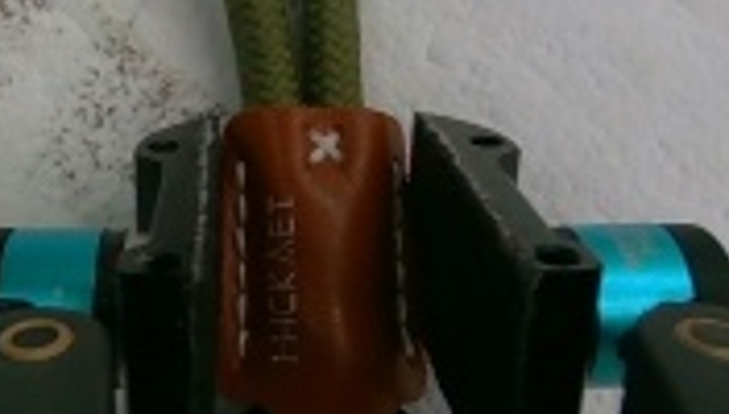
Estimate the real-world distance between the surface at <350, 358> and the surface at <507, 101>. -> The Euclidean distance from the surface at <350, 358> to the surface at <507, 101> measures 45 mm.
Depth of the surface at <586, 308> from the viewer? -> Relative to the camera, the surface at <586, 308> sits at a depth of 74 mm.
Give the range difference of the surface at <449, 10> relative to the surface at <350, 358>. -> The distance from the camera to the surface at <449, 10> exceeds that to the surface at <350, 358> by 30 mm.
